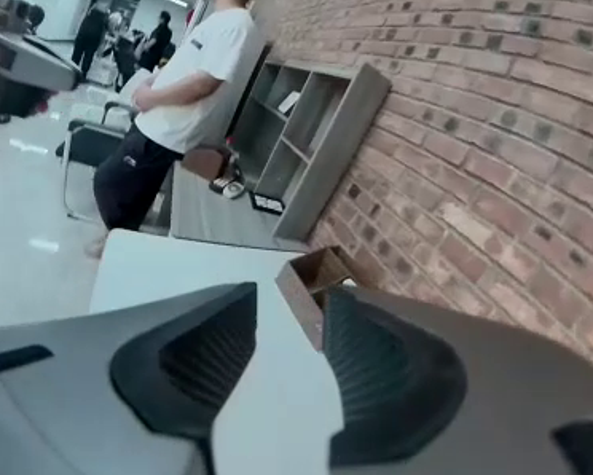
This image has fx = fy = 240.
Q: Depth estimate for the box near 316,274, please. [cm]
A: Estimated at 64.7 centimeters.
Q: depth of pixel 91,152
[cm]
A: Roughly 97.9 centimeters.
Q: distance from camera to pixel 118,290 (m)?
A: 0.381 meters, roughly.
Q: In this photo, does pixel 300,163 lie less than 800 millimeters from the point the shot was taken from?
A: no
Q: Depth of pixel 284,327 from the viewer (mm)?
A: Estimated at 516 millimeters.
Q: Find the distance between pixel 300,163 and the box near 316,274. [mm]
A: approx 504 millimeters
